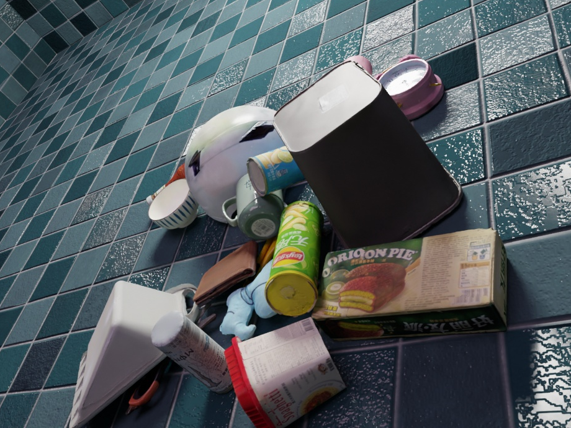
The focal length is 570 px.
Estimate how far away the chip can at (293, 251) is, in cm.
84.6
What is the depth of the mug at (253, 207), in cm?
101.1
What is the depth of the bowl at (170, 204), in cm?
122.6
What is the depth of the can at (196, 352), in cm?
82.3
